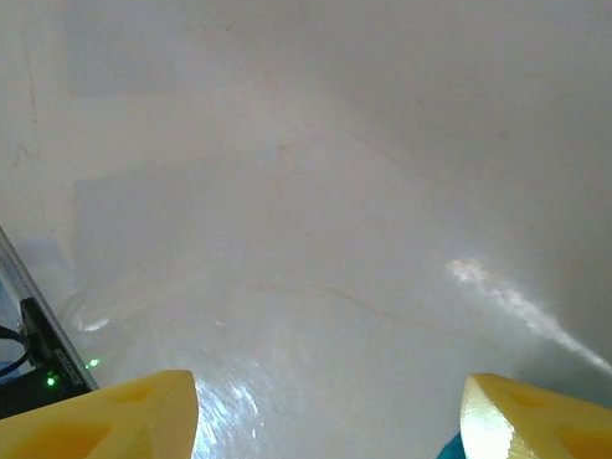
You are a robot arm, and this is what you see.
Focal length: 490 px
Could you tell me how far apart the spot at (279, 432) and the spot at (554, 395) really are?
A string stretched from the spot at (279, 432) to the spot at (554, 395) would measure 0.135m.

What's the depth of the spot at (567, 45) in this frame?
From where the picture was taken, the spot at (567, 45) is about 0.083m away.

Camera-to-spot at (606, 277) range?
The estimated depth of the spot at (606, 277) from the camera is 0.089m.

